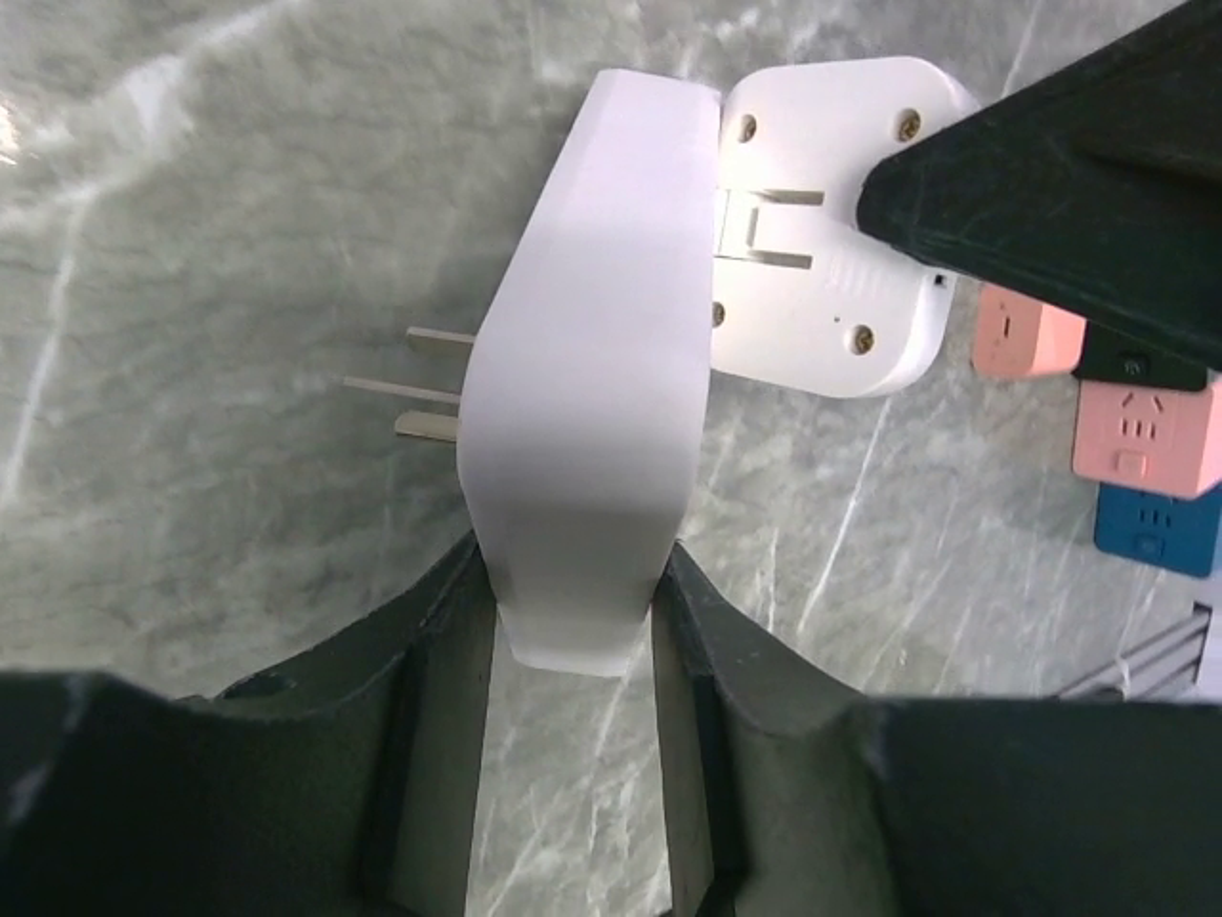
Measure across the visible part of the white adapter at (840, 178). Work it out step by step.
Physical size ≈ 6.7 cm
Endpoints: (815, 392), (855, 62)
Apparent size = √((855 − 815)² + (392 − 62)²) = 332 px
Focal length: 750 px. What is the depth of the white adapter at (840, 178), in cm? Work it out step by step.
Depth = focal length × physical size ÷ apparent size = 750 × 6.7 ÷ 332 = 15.1 cm
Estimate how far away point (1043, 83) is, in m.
0.120
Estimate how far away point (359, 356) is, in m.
0.174
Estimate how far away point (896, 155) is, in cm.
13.7
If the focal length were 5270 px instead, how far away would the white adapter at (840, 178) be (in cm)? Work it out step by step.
Depth = focal length × physical size ÷ apparent size = 5270 × 6.7 ÷ 332 = 106.4 cm
